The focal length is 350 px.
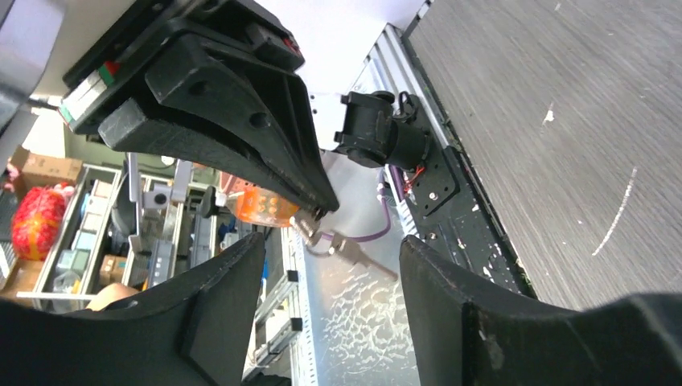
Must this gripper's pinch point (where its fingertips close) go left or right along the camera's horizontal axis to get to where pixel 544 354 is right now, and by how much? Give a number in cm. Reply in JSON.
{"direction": "right", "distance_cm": 3.4}

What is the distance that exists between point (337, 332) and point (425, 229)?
280 mm

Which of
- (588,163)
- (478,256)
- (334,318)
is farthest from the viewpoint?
(334,318)

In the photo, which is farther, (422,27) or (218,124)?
(422,27)

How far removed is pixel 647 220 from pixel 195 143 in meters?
0.325

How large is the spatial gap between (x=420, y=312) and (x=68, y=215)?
159.77 inches

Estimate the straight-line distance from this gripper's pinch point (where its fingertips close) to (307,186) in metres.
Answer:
0.041

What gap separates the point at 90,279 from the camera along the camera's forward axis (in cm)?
319.3

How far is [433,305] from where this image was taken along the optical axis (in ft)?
0.323

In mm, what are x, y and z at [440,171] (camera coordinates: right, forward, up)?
(138, 465, 34)

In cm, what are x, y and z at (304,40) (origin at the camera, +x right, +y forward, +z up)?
(-6.4, 68.3, 30.9)

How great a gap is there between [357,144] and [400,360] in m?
0.300

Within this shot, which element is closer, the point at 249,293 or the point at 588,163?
the point at 249,293

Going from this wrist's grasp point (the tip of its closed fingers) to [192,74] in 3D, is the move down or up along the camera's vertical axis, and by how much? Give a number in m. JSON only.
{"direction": "up", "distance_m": 0.057}

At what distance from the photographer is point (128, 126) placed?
4.63 inches

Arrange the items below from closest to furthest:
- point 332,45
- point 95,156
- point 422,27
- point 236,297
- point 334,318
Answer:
point 236,297
point 422,27
point 334,318
point 332,45
point 95,156

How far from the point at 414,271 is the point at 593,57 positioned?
0.334 m

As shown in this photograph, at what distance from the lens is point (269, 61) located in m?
0.162

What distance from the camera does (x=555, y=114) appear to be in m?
0.347

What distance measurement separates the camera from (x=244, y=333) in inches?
4.63

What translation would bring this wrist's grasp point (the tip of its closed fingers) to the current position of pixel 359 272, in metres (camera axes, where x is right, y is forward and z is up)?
(0.042, 0.457, -0.112)

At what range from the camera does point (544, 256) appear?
33.1cm

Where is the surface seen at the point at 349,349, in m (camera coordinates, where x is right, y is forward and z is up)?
(0.021, 0.587, -0.257)

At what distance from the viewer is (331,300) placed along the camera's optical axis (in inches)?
26.49

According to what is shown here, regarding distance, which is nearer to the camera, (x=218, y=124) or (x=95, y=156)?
(x=218, y=124)

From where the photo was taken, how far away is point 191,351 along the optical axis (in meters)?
0.075

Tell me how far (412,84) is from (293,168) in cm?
45.8
